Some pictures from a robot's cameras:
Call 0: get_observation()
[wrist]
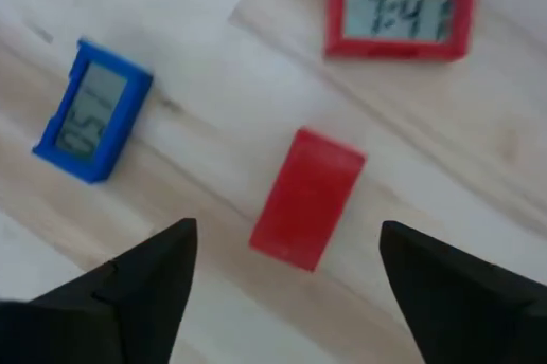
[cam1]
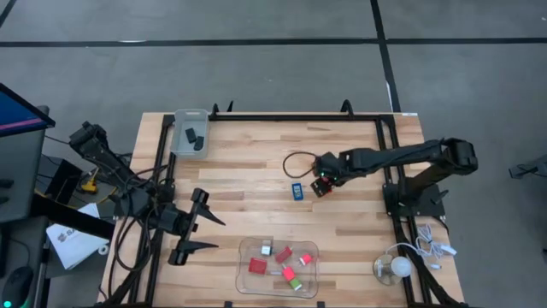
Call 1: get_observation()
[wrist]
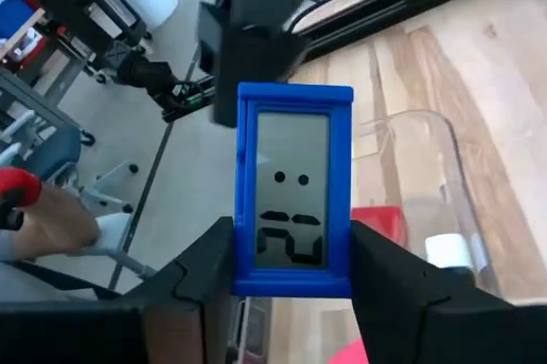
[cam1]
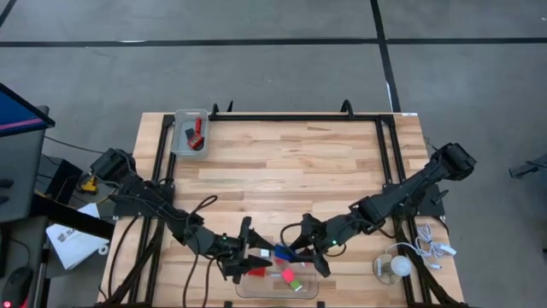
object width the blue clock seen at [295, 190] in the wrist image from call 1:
3.3 cm.
